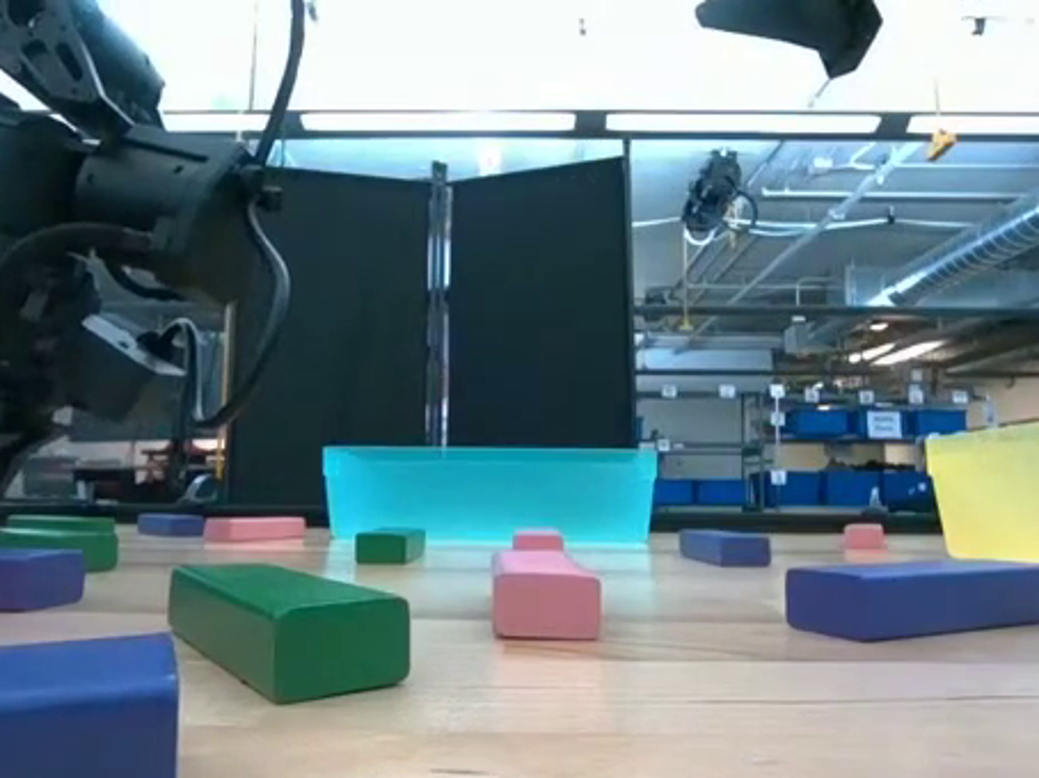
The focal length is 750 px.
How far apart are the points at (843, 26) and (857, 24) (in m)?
0.042
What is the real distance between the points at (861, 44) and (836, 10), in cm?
2.9
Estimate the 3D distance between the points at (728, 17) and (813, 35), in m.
0.046
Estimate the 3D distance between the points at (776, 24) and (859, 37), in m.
0.050
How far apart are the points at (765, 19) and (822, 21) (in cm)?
2.9
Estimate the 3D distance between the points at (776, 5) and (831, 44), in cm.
3.8
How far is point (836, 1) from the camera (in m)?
0.373
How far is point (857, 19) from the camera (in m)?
0.401
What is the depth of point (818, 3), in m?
0.373
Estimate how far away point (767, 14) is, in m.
0.372
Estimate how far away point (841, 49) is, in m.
0.393
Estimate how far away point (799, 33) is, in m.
0.378
